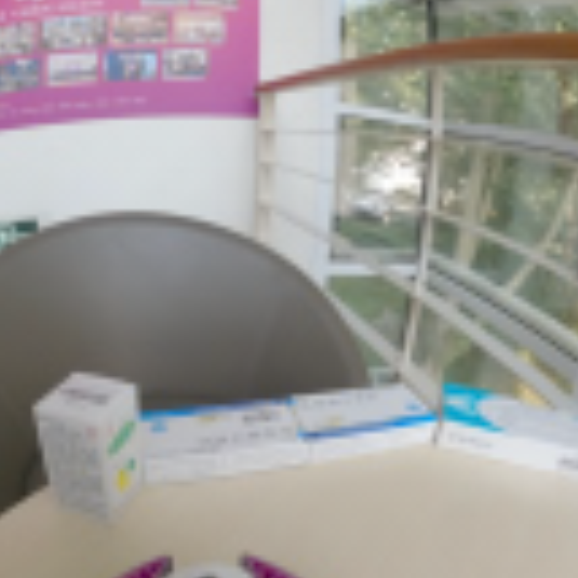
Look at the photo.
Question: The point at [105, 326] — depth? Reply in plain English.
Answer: Along the camera's viewing axis, the point at [105, 326] is 86.4 centimetres out.

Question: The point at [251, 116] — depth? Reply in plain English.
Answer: Along the camera's viewing axis, the point at [251, 116] is 202.3 centimetres out.

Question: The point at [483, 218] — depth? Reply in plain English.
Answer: Along the camera's viewing axis, the point at [483, 218] is 215.1 centimetres out.

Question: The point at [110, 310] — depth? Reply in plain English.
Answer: Along the camera's viewing axis, the point at [110, 310] is 87.0 centimetres out.

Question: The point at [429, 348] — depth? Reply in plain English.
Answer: Along the camera's viewing axis, the point at [429, 348] is 263.2 centimetres out.

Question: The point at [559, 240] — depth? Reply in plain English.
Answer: Along the camera's viewing axis, the point at [559, 240] is 164.2 centimetres out.

